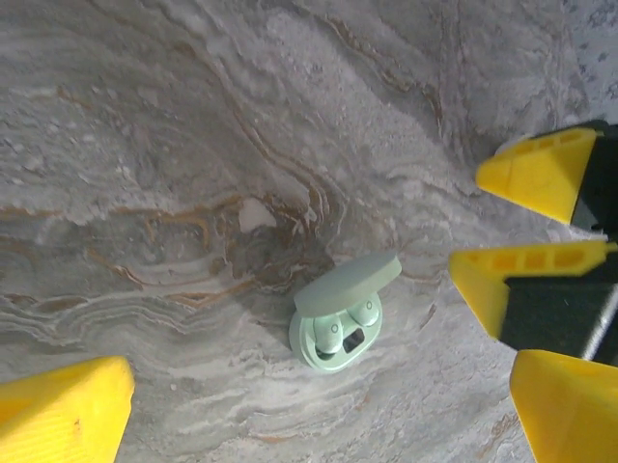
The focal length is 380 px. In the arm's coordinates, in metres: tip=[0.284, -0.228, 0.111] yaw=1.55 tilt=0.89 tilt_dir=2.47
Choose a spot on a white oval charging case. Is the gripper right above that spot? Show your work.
White oval charging case: at (352, 284)
Spot straight below the gripper: (190, 348)
Offset right in the image ≈ 0.053 m
Offset up in the image ≈ 0.028 m
Image right, in the arm's axes = (cos(yaw), sin(yaw)) = (cos(1.55), sin(1.55)) = (0.021, 1.000)
Image up, in the arm's axes = (-sin(yaw), cos(yaw)) = (-1.000, 0.021)
Move = offset right × image right + offset up × image up = 0.053 × (0.021, 1.000) + 0.028 × (-1.000, 0.021) = (-0.027, 0.054) m
New position = tip + move = (0.284, -0.228) + (-0.027, 0.054) = (0.257, -0.174) m
Distance to move = √((-0.027)² + 0.054²) = 0.060 m
Lined up (within 0.02 m)? 0.060 ≥ 0.02, so no
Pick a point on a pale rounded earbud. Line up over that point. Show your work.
Pale rounded earbud: at (326, 327)
Spot straight below the gripper: (190, 348)
Offset right in the image ≈ 0.060 m
Offset up in the image ≈ 0.009 m
Image right, in the arm's axes = (cos(yaw), sin(yaw)) = (cos(1.55), sin(1.55)) = (0.021, 1.000)
Image up, in the arm's axes = (-sin(yaw), cos(yaw)) = (-1.000, 0.021)
Move = offset right × image right + offset up × image up = 0.060 × (0.021, 1.000) + 0.009 × (-1.000, 0.021) = (-0.008, 0.060) m
New position = tip + move = (0.284, -0.228) + (-0.008, 0.060) = (0.276, -0.168) m
Distance to move = √((-0.008)² + 0.060²) = 0.061 m
Lined up to begin with (within 0.02 m)? 0.061 ≥ 0.02, so no
